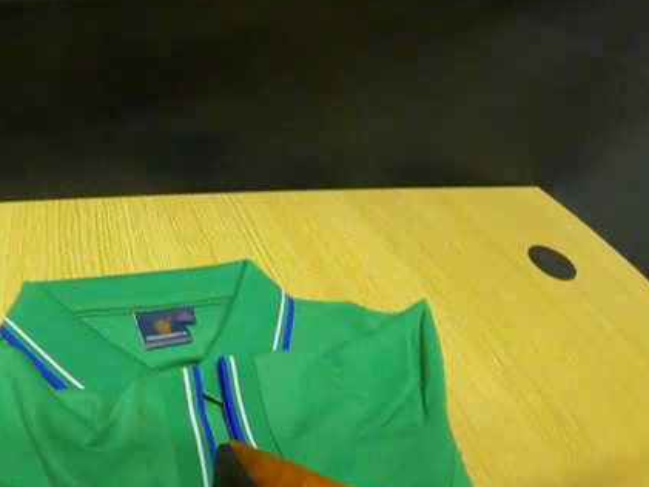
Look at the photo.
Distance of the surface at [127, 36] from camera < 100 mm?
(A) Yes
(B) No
(B)
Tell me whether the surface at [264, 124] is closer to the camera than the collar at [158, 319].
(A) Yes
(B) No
(B)
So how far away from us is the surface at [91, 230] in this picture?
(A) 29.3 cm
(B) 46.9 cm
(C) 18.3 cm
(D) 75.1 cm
(A)
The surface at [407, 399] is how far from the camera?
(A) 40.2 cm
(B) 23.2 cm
(B)
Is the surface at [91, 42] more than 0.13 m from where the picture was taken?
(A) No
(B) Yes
(B)
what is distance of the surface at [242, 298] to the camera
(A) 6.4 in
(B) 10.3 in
(B)
